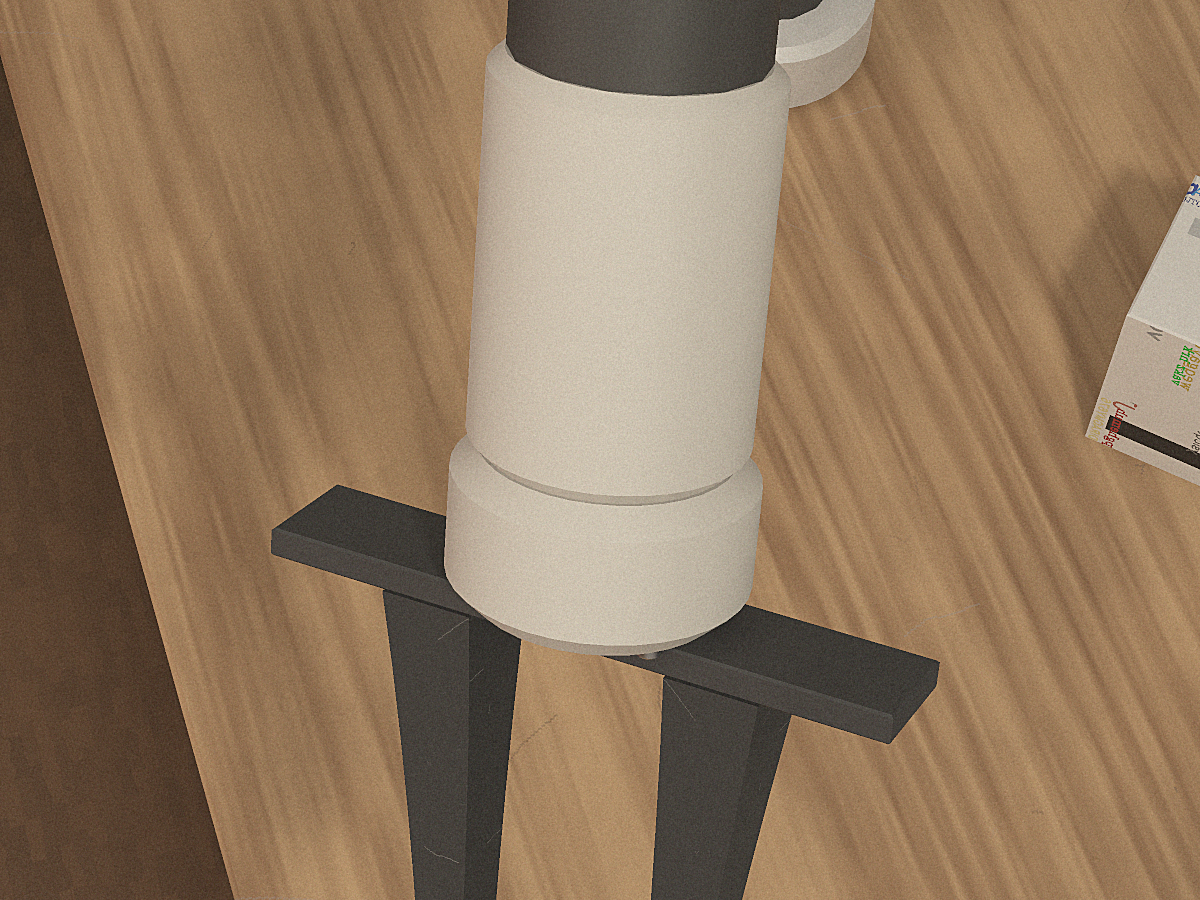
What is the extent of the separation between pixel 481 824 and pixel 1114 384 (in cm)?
42.4

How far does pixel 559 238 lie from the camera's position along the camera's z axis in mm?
454

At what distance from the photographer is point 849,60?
39.21 inches

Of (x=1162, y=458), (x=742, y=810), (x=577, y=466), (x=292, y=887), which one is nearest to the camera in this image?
(x=577, y=466)

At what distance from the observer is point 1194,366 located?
0.875 meters

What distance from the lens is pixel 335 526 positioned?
20.68 inches

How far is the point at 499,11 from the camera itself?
3.364 feet

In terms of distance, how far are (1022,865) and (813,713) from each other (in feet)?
1.303

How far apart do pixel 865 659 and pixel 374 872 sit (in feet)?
1.282

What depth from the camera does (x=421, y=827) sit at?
53.8cm

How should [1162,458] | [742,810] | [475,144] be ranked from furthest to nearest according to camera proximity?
[475,144]
[1162,458]
[742,810]

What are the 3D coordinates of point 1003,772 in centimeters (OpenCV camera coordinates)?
(12.9, 10.3, 87.4)

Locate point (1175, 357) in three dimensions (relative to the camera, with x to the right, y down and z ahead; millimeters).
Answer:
(185, -30, 876)

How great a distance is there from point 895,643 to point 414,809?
1.258 ft

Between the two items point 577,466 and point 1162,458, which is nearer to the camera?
point 577,466

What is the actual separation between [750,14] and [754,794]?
14.9 cm

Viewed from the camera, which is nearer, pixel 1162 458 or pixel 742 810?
pixel 742 810

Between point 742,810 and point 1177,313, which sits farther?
point 1177,313

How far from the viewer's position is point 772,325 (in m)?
0.958

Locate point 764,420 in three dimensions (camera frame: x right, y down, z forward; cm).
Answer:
(5.6, -1.0, 93.8)

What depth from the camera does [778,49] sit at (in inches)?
38.39

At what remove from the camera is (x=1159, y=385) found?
89.2cm

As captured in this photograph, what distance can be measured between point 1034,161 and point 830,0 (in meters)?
0.095
